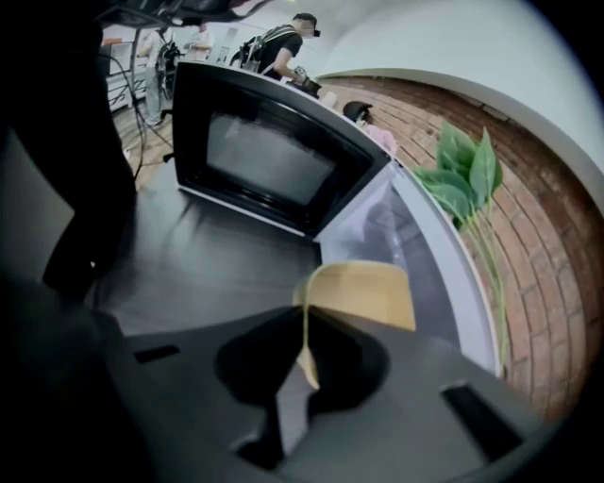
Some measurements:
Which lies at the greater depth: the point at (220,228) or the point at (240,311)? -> the point at (220,228)
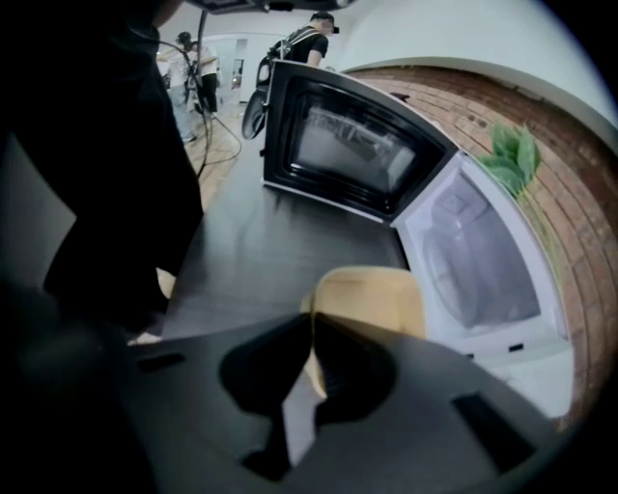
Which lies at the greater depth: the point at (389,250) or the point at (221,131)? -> the point at (221,131)
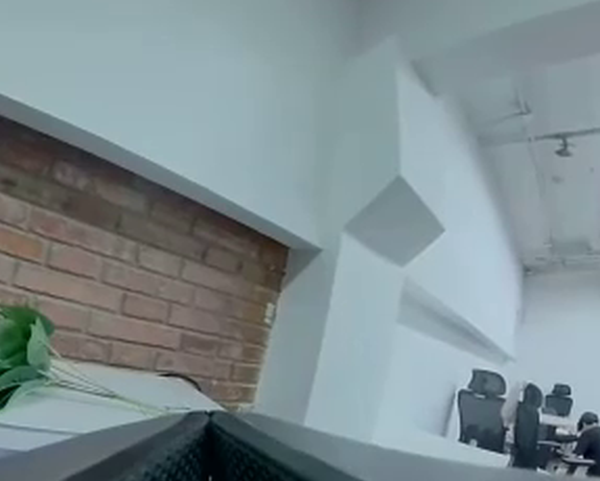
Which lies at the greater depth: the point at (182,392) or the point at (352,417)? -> the point at (352,417)
